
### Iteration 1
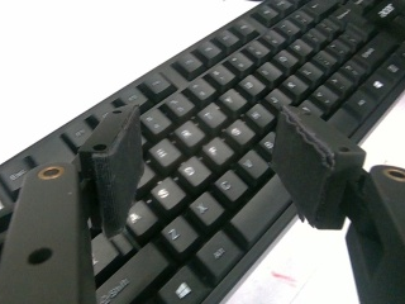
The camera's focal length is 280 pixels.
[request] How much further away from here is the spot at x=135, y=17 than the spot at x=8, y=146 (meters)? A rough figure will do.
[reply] Measured from the camera, the spot at x=135, y=17 sits behind the spot at x=8, y=146 by 0.07 meters.
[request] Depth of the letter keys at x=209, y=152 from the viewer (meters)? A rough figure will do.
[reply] Seen from the camera, the letter keys at x=209, y=152 lies at a depth of 0.16 meters.
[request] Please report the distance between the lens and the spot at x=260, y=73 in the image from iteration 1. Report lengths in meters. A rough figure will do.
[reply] Measured from the camera, the spot at x=260, y=73 in the image from iteration 1 is 0.19 meters away.

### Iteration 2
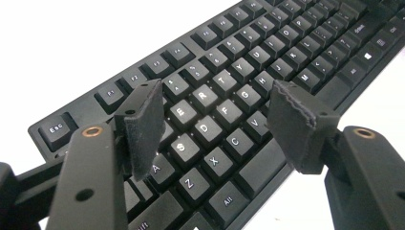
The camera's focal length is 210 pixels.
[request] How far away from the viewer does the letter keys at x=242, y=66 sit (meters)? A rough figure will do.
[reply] The letter keys at x=242, y=66 has a depth from the camera of 0.15 meters.
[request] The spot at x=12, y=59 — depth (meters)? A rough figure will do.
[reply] The spot at x=12, y=59 appears at a camera distance of 0.17 meters.
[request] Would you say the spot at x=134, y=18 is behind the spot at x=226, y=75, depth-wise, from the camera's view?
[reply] Yes.
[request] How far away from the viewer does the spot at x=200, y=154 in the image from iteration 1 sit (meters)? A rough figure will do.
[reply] The spot at x=200, y=154 in the image from iteration 1 has a depth from the camera of 0.16 meters.
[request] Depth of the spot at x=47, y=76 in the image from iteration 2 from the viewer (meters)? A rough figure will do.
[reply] The spot at x=47, y=76 in the image from iteration 2 sits 0.16 meters from the camera.
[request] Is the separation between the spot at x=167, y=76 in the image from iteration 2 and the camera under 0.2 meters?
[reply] Yes.
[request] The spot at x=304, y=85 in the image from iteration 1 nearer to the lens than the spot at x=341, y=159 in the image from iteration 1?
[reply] No.
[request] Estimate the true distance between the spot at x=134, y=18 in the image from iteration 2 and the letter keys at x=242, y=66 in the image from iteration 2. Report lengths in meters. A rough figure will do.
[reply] The distance from the spot at x=134, y=18 in the image from iteration 2 to the letter keys at x=242, y=66 in the image from iteration 2 is 0.12 meters.
